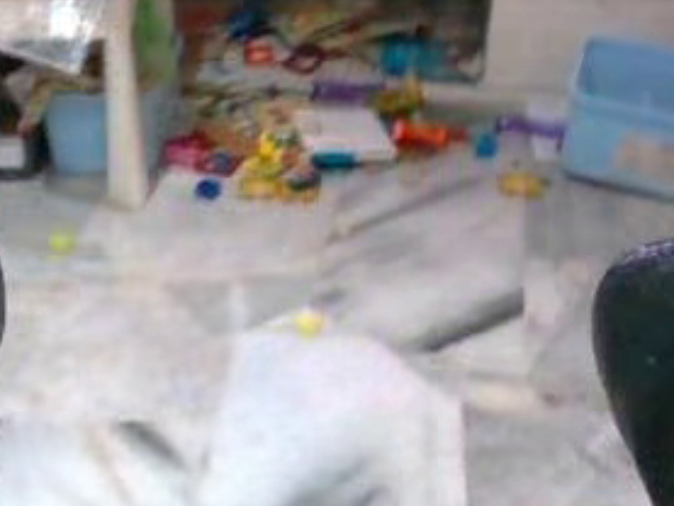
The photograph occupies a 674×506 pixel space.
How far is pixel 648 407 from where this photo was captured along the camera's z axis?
0.096 metres

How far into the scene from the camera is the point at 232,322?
4.744 ft

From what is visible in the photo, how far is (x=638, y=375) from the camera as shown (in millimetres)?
98

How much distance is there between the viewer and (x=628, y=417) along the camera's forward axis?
0.329 ft

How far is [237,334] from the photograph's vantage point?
142.6 centimetres

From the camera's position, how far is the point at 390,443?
1.270m

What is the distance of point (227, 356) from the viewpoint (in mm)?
1387

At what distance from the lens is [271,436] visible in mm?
1271

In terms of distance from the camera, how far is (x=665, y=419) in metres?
0.093
